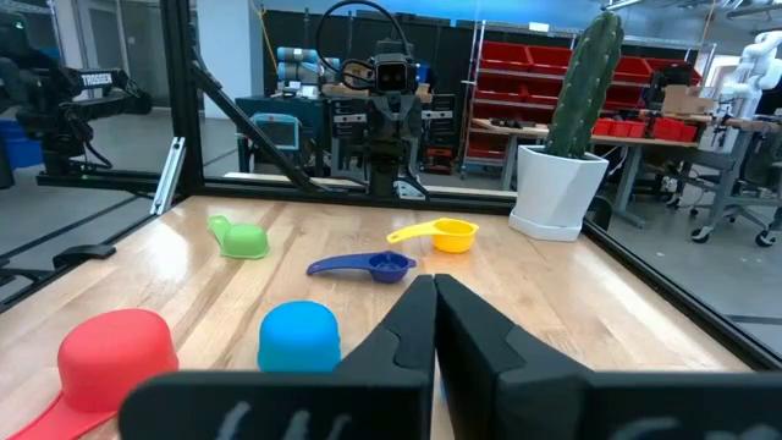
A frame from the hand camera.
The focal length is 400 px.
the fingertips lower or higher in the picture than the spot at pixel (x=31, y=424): Higher.
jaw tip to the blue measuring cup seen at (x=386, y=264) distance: 382 mm.
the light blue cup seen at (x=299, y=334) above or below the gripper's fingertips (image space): Below.
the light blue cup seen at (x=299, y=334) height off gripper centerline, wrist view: Down 141 mm.
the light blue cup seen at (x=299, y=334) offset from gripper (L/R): Left 86 mm.
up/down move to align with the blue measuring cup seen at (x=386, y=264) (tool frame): Down 165 mm.
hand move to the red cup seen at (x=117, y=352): Left 204 mm / down 127 mm / forward 129 mm.
